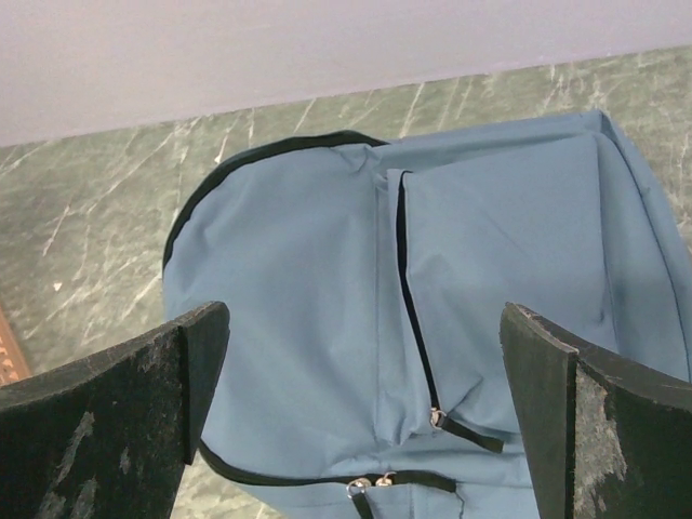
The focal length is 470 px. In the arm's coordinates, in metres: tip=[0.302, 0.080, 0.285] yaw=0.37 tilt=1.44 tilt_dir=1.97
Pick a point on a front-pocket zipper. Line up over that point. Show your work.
Front-pocket zipper: at (441, 422)
Spot straight below the gripper: (442, 449)
Offset right in the image ≈ 0.003 m
Offset up in the image ≈ 0.013 m
Image right, in the arm's axes = (cos(yaw), sin(yaw)) = (cos(0.37), sin(0.37)) = (0.932, 0.362)
Image up, in the arm's axes = (-sin(yaw), cos(yaw)) = (-0.362, 0.932)
Move = offset right × image right + offset up × image up = 0.003 × (0.932, 0.362) + 0.013 × (-0.362, 0.932) = (-0.002, 0.013) m
Target = tip + move = (0.302, 0.080) + (-0.002, 0.013) = (0.300, 0.093) m
Length of the move = √((-0.002)² + 0.013²) = 0.013 m
Lined up to begin with (within 0.02 m)? 0.013 < 0.02, so yes
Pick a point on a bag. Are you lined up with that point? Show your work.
Bag: at (364, 242)
Spot straight below the gripper: (442, 449)
Offset right in the image ≈ -0.048 m
Offset up in the image ≈ 0.154 m
Image right, in the arm's axes = (cos(yaw), sin(yaw)) = (cos(0.37), sin(0.37)) = (0.932, 0.362)
Image up, in the arm's axes = (-sin(yaw), cos(yaw)) = (-0.362, 0.932)
Move = offset right × image right + offset up × image up = -0.048 × (0.932, 0.362) + 0.154 × (-0.362, 0.932) = (-0.100, 0.126) m
Target = tip + move = (0.302, 0.080) + (-0.100, 0.126) = (0.202, 0.206) m
Length of the move = √((-0.100)² + 0.126²) = 0.161 m
Lined up (within 0.02 m)? 0.161 ≥ 0.02, so no
